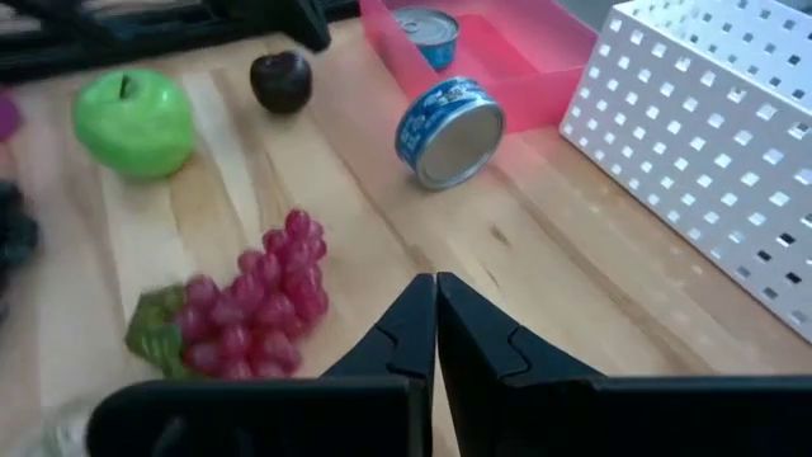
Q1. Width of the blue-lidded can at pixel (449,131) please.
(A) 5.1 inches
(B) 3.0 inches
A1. B

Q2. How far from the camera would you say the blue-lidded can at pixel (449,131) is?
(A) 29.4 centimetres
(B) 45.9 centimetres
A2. A

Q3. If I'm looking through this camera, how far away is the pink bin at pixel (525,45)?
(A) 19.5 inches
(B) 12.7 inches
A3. A

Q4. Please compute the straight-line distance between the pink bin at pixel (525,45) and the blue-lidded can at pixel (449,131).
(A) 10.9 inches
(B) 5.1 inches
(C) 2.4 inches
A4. A

